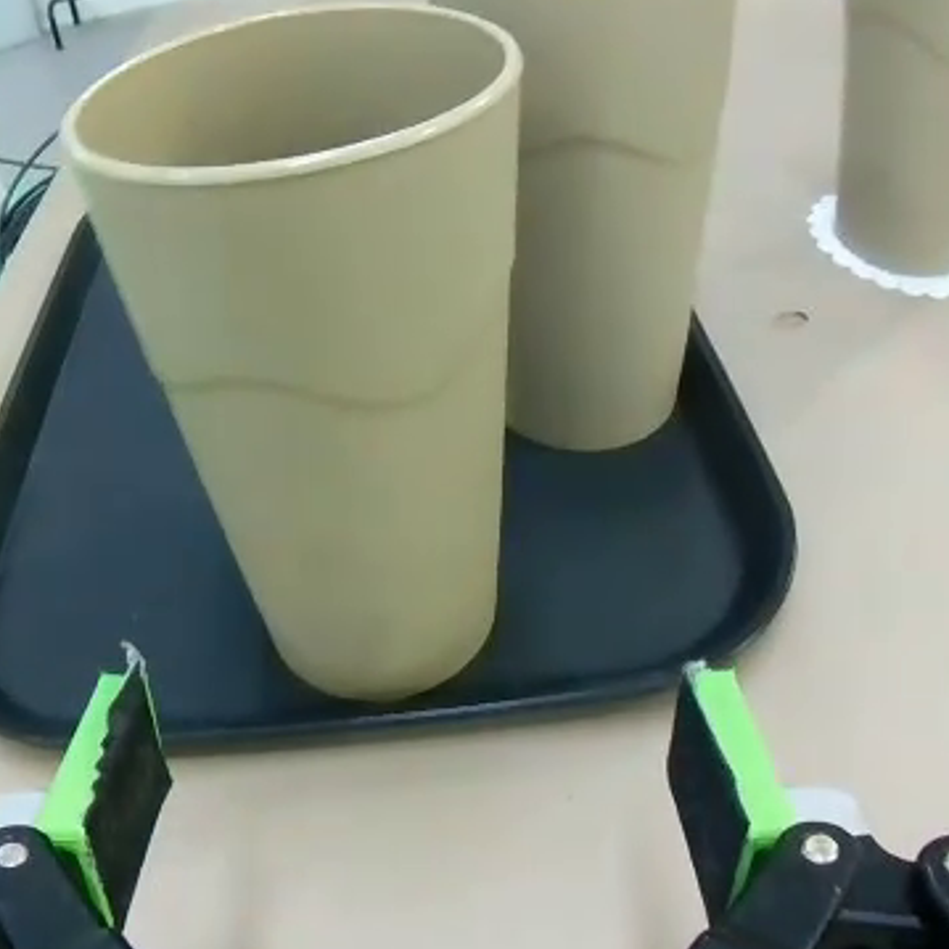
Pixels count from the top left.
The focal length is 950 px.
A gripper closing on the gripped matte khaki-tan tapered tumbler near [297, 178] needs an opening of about 7 cm.
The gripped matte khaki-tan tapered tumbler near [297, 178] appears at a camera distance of 14 cm.
